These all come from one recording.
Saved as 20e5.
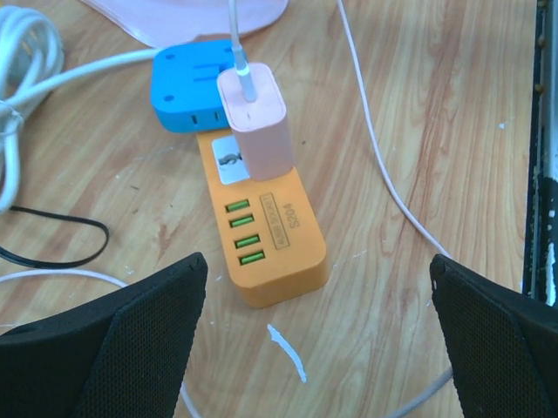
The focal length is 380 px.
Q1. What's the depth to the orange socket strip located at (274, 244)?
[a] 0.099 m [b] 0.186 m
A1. b

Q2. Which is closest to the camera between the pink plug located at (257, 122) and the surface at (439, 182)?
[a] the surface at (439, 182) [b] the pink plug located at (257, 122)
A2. b

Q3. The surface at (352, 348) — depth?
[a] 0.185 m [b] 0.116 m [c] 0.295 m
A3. a

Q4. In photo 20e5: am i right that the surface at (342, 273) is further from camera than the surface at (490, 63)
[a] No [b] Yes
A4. a

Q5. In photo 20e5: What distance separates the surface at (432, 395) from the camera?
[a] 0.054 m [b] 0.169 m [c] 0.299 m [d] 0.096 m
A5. b

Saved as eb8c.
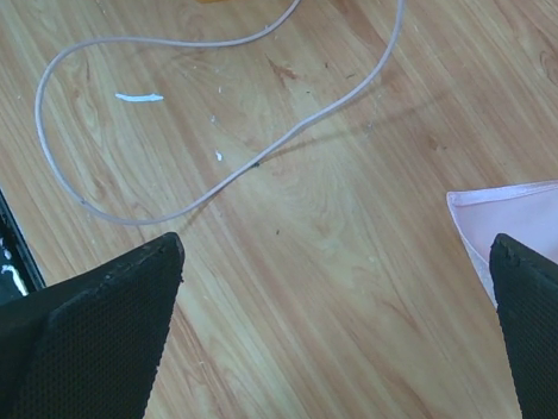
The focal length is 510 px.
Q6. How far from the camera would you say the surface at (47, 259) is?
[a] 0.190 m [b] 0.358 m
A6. b

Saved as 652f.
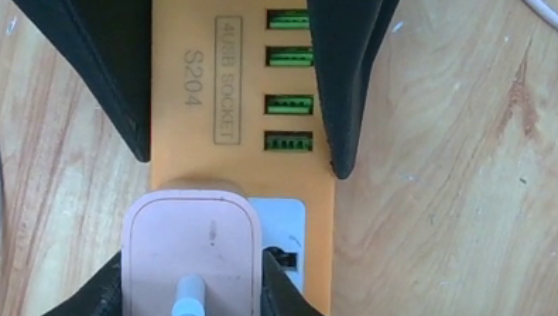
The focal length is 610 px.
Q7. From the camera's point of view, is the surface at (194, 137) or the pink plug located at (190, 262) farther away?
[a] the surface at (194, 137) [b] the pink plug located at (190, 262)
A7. a

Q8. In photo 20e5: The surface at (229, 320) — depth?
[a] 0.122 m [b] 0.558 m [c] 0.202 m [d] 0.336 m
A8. c

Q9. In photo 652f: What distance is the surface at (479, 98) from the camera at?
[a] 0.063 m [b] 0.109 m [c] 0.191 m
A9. c

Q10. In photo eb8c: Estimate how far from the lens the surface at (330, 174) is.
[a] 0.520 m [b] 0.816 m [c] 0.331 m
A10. c

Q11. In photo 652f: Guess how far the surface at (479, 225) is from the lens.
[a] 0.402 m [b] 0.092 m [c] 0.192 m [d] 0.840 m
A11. c

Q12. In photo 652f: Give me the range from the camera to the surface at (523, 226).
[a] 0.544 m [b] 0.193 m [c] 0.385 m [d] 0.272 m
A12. b

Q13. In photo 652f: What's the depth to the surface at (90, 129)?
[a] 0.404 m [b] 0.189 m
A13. b

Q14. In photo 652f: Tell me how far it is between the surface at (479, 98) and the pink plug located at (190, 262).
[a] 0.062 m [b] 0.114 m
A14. b

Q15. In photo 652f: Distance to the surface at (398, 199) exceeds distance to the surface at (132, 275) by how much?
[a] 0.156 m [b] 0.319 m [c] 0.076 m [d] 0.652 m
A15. c

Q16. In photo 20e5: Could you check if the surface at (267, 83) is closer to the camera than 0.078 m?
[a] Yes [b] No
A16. b

